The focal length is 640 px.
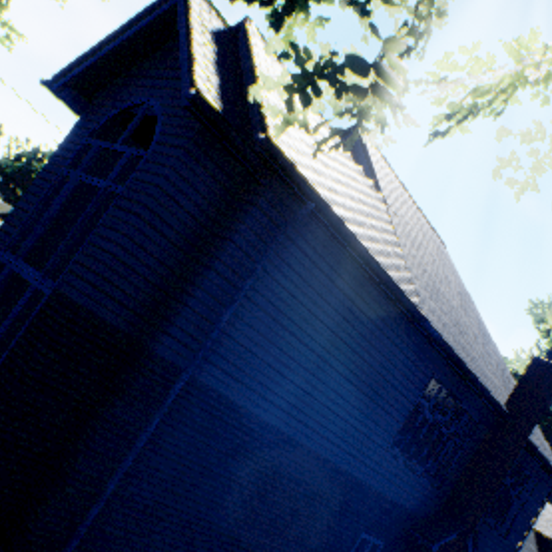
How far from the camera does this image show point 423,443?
26298mm

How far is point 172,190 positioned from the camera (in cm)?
965

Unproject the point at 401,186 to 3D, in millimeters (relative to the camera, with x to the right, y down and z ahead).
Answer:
(3708, -2501, 18836)

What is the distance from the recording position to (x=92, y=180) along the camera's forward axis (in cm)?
1105

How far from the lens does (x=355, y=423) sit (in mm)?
12470

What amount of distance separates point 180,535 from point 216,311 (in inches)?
154

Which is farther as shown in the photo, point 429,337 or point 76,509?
point 429,337

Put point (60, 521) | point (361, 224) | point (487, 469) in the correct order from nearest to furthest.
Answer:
1. point (60, 521)
2. point (361, 224)
3. point (487, 469)

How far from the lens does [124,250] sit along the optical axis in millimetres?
9408

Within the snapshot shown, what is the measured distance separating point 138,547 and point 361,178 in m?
8.67

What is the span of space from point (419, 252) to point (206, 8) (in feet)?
24.6

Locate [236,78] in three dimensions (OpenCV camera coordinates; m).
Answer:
(-0.57, -3.01, 10.74)

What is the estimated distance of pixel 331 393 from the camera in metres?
11.8

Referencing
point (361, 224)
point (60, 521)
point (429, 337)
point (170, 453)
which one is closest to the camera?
point (60, 521)

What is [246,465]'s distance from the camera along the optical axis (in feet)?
36.0

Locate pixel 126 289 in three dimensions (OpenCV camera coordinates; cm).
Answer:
(-212, 26, 955)

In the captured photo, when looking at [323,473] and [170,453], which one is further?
[323,473]

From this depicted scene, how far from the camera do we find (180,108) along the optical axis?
34.2 feet

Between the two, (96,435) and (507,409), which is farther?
(507,409)

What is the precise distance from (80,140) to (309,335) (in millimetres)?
5363

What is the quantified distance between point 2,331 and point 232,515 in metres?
4.82

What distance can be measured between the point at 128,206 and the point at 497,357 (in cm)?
1329

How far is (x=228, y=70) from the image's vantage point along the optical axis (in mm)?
10582
